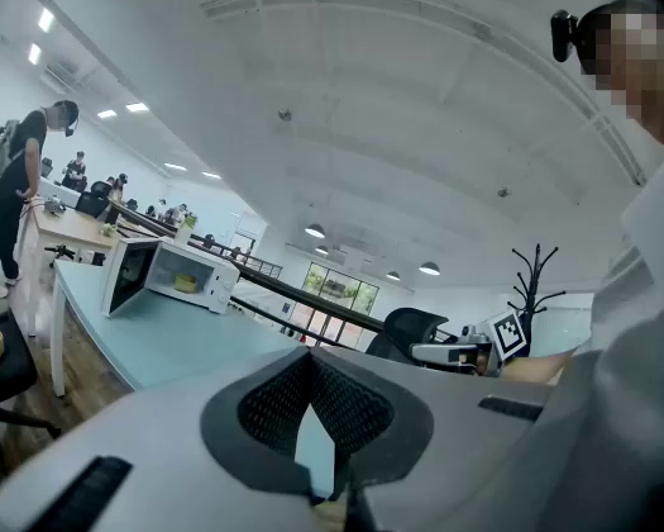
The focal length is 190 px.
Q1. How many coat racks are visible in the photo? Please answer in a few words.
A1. One coat rack.

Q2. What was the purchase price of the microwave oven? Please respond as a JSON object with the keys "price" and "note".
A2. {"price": null, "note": "The price of the microwave oven cannot be determined from the photo."}

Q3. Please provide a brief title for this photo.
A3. Robotic Gripper View of a Bright Office

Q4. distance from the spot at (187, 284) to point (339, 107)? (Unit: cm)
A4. 305

